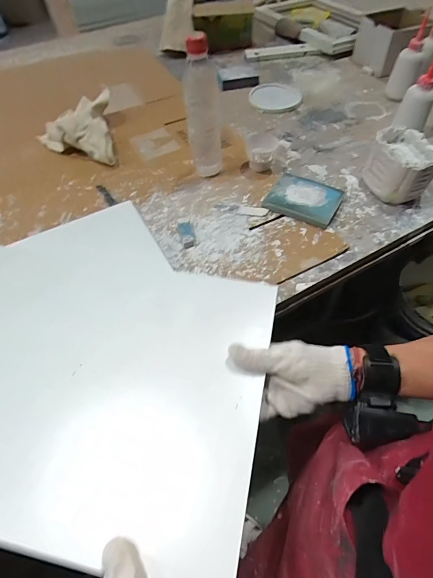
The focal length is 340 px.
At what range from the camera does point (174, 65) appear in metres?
0.975

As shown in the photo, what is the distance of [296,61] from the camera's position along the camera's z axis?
954 millimetres

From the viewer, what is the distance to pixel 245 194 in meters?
0.628

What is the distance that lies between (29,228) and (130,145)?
0.285 metres

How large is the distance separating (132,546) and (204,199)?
0.510 metres

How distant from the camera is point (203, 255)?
1.788 feet

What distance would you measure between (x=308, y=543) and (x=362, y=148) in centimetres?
68.6

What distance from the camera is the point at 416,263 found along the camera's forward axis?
41.16 inches

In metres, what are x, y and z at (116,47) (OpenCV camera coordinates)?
(-0.302, -0.733, 1.039)

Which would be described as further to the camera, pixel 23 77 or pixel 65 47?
pixel 65 47

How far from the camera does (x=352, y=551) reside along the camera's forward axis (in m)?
0.256

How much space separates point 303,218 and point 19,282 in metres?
0.465

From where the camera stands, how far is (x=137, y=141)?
73.9cm

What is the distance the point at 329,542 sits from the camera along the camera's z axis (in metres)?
0.289

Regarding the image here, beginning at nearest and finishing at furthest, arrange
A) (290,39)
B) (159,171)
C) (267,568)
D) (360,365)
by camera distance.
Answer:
(360,365) → (267,568) → (159,171) → (290,39)

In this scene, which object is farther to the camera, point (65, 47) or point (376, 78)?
point (65, 47)

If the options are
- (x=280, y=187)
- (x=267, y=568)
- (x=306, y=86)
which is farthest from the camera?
(x=306, y=86)

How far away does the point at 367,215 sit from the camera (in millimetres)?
589

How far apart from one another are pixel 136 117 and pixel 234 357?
63.5cm

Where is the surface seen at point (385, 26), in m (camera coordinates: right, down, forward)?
(0.438, -0.677, 0.873)

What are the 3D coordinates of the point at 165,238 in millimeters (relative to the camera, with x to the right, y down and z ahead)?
(-84, -84, 567)

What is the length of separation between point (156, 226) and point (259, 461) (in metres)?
0.848

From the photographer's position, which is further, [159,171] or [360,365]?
[159,171]
